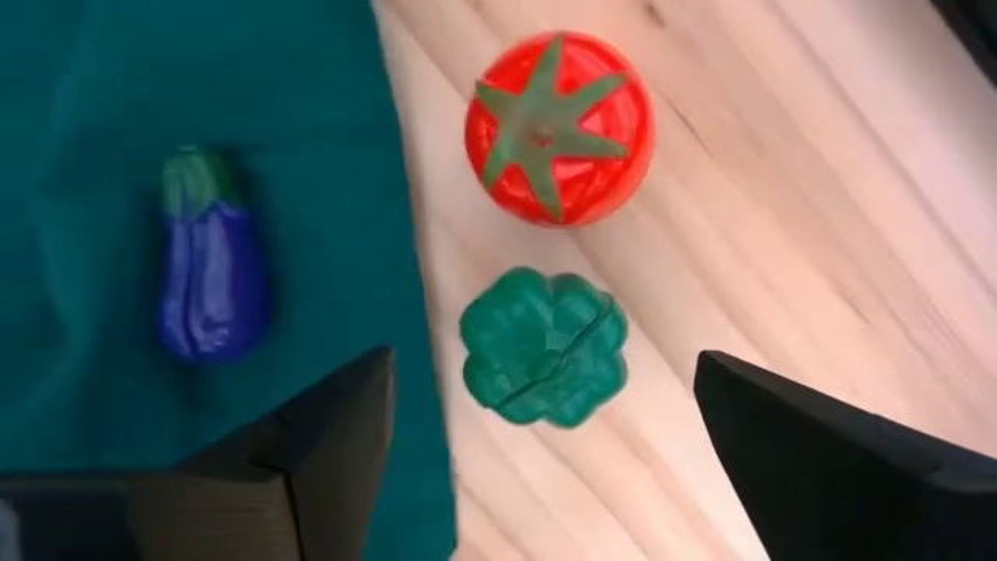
**Question:** Trimming a strip off just one side edge, which side, right or left, would you crop to cut out the green pepper at (544, 346) but keep the purple eggplant?
**Answer:** Right

**Question:** If you packed items into a bag while scanning the picture left to right, would the red tomato at (556, 128) go in after the purple eggplant?
**Answer:** Yes

**Question:** Placing a thin print of this photo face down on a lightbox and looking down through the paper, which side would the teal cloth at (94, 186) appear on: left or right?
**Answer:** Right

